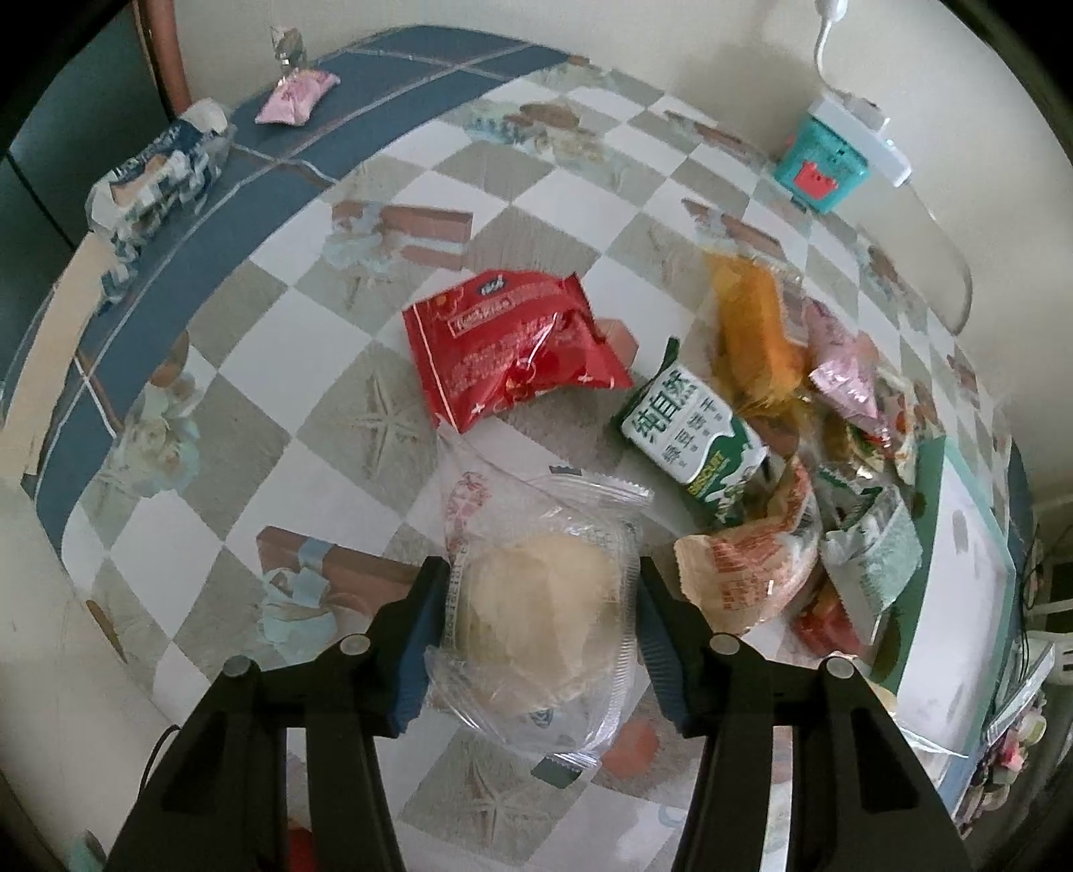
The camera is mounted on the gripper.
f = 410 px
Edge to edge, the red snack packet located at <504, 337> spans 77 millimeters.
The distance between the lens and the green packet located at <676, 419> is 168 millimeters.
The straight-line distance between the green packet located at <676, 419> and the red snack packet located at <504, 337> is 79 millimeters.
